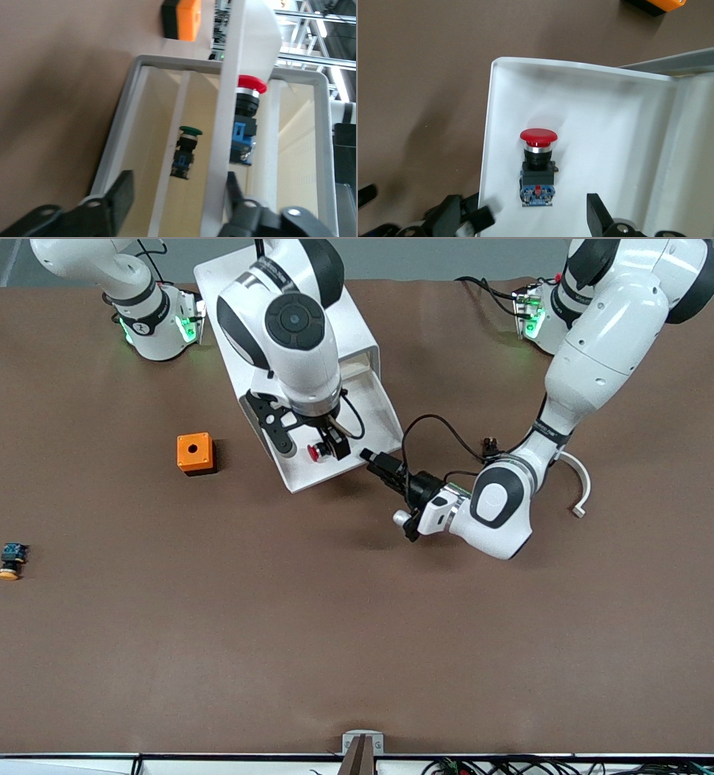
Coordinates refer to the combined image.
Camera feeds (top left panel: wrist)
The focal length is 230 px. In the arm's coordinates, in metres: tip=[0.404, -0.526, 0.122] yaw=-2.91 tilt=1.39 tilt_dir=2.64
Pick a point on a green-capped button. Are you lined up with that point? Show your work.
Green-capped button: at (186, 153)
Going straight down, the gripper lands at: (21, 154)
Offset right in the picture ≈ 0.115 m
Offset up in the picture ≈ -0.143 m
Picture right, in the arm's axes = (cos(yaw), sin(yaw)) = (cos(-2.91), sin(-2.91)) = (-0.973, -0.230)
Picture up, in the arm's axes = (-sin(yaw), cos(yaw)) = (0.230, -0.973)
Move = offset right × picture right + offset up × picture up = 0.115 × (-0.973, -0.230) + (-0.143) × (0.230, -0.973) = (-0.145, 0.113) m
Target = tip + move = (0.404, -0.526) + (-0.145, 0.113) = (0.259, -0.413) m
Length of the move = √((-0.145)² + 0.113²) = 0.184 m
Lined up (within 0.02 m)? 0.184 ≥ 0.02, so no
